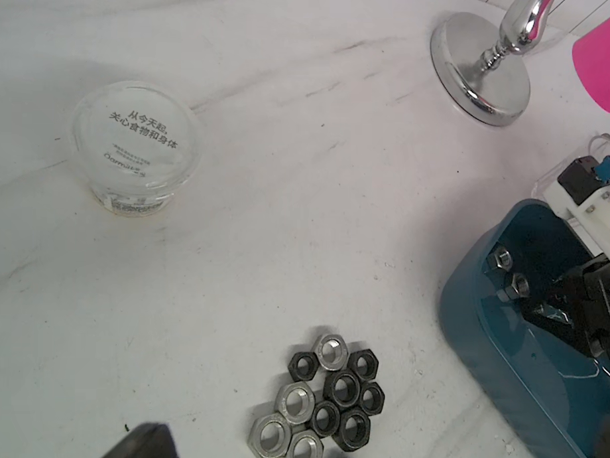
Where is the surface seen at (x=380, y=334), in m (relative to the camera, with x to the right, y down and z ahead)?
(0.064, 0.078, 0.363)

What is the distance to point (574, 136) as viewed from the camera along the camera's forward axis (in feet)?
1.896

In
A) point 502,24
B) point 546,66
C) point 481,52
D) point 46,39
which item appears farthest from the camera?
point 546,66

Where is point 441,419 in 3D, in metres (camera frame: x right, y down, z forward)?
(0.112, 0.141, 0.360)

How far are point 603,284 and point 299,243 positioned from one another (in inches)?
8.95

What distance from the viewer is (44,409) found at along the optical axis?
0.272 metres

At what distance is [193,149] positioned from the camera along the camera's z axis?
0.287m

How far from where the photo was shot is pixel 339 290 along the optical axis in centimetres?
36.2

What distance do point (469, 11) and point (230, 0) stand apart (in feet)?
1.157

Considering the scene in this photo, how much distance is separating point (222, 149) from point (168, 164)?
87mm

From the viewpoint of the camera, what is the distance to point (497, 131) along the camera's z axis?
51.1cm

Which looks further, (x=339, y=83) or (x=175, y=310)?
(x=339, y=83)

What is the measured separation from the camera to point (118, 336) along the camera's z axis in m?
0.296

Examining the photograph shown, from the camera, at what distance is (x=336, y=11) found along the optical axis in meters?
0.466

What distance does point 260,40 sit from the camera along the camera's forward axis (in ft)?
1.353

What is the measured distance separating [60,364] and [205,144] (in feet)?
0.534

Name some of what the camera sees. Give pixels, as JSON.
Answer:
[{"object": "clear plastic cup", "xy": [135, 143]}]

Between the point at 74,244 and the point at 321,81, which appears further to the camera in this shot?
the point at 321,81
